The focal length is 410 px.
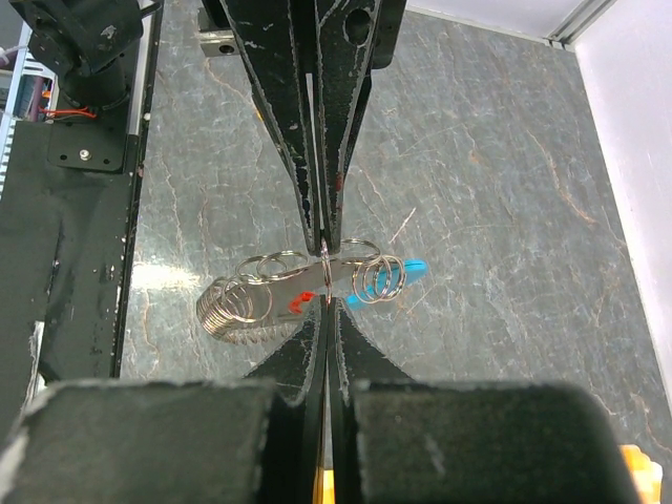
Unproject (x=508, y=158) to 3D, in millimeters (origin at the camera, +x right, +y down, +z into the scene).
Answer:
(264, -144, 618)

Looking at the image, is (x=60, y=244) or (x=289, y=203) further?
(x=289, y=203)

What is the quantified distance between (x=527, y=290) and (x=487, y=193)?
0.145m

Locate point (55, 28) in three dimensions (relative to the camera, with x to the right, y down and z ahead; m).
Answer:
(-0.225, -0.181, 0.327)

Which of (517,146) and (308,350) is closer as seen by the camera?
(308,350)

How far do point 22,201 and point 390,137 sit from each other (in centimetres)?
43.1

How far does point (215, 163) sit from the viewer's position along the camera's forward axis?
0.476m

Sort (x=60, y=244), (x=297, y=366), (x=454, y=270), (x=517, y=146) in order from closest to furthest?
(x=297, y=366) < (x=60, y=244) < (x=454, y=270) < (x=517, y=146)

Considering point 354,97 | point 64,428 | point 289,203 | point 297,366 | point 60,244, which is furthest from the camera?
point 289,203

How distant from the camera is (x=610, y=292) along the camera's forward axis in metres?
0.599

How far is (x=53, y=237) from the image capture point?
399mm

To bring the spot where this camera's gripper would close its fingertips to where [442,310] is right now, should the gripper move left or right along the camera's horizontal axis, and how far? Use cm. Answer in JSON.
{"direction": "right", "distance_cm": 13.6}

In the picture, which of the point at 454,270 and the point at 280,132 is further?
the point at 454,270

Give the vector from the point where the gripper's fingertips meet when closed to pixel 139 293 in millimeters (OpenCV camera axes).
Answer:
(-194, 20, 261)

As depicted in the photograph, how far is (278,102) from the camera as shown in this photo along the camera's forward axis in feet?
0.407

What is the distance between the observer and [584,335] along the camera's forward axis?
1.837 feet

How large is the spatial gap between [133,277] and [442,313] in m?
0.352

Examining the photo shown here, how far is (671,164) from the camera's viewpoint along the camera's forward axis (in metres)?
0.613

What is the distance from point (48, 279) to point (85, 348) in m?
0.075

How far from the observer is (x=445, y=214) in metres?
0.551

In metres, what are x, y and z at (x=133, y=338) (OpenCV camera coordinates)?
(-0.195, 0.083, 0.397)

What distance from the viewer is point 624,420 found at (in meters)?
0.536

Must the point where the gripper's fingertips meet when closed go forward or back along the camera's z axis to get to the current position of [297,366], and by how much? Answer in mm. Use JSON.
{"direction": "back", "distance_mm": 62}

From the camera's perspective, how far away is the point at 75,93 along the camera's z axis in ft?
1.362

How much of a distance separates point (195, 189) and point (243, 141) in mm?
86

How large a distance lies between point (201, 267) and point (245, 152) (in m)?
0.150

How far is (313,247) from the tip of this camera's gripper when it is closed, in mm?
24
